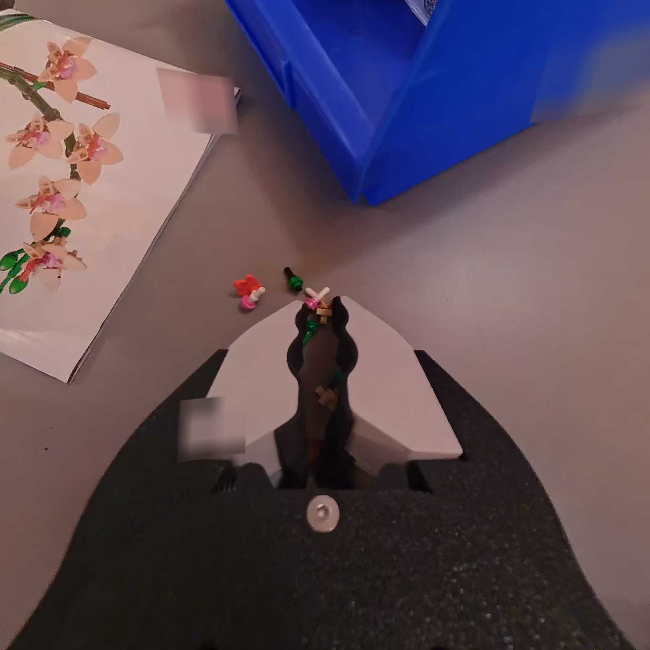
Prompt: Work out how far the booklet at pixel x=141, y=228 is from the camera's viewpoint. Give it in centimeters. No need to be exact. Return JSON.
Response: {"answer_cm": 16}

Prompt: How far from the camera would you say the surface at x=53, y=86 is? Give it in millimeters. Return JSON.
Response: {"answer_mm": 175}

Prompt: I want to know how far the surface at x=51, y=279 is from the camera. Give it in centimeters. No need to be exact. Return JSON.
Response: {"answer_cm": 15}

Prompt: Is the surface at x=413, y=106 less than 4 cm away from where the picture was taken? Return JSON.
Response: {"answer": false}

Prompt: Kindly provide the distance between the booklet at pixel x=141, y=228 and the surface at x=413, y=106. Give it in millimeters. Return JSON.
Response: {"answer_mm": 152}

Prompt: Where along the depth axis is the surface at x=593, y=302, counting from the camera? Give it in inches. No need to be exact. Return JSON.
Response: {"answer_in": 6}

